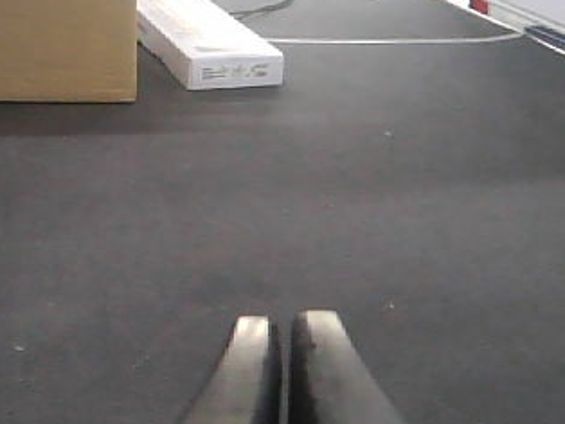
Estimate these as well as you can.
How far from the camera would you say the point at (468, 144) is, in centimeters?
106.0cm.
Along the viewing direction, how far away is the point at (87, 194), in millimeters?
855mm.
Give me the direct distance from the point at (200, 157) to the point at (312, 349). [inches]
34.2in.
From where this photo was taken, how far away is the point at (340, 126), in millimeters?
1095mm.
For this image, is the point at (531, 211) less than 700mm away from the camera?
No.
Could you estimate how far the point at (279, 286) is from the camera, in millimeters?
715mm.
